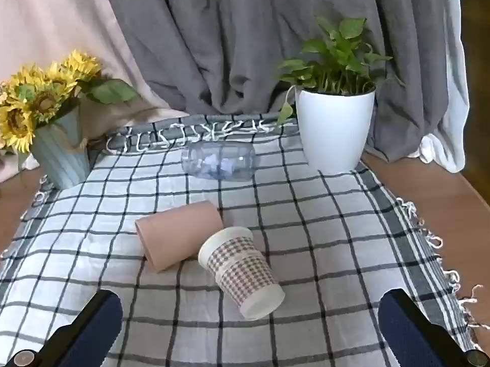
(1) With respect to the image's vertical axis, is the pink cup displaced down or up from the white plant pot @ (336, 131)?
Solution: down
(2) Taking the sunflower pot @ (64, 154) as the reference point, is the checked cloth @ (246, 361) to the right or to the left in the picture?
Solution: right
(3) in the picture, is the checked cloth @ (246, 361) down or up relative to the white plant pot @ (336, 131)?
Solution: down
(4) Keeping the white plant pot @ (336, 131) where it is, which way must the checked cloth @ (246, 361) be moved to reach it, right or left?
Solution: right
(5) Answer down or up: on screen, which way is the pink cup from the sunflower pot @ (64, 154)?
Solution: down
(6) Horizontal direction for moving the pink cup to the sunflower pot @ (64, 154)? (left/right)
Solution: left
